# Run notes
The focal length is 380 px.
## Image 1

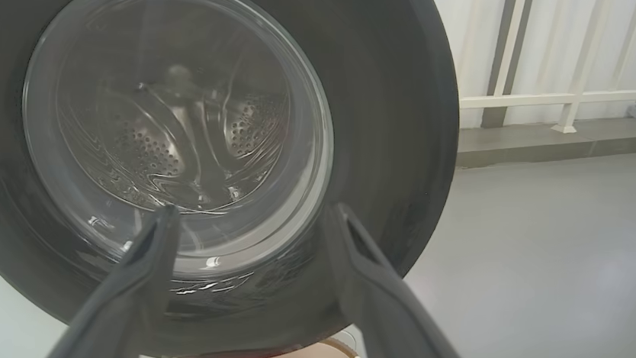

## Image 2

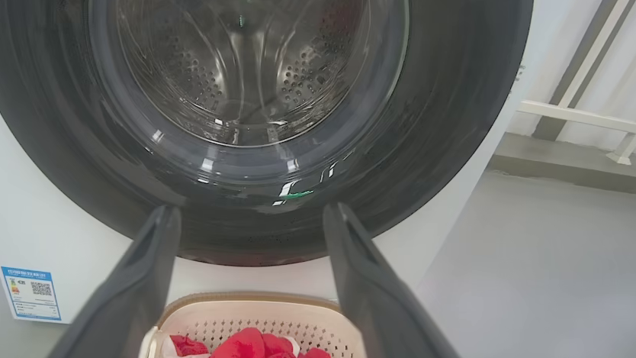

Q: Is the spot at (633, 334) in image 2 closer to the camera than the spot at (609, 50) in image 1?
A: yes
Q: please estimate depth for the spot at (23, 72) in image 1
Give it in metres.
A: approximately 0.29m
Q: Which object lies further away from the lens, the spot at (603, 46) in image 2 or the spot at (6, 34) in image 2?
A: the spot at (603, 46) in image 2
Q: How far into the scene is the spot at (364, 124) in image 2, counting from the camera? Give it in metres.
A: approximately 0.40m
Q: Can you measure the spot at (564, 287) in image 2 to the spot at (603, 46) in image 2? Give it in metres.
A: approximately 0.93m
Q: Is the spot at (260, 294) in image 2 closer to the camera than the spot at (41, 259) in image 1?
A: no
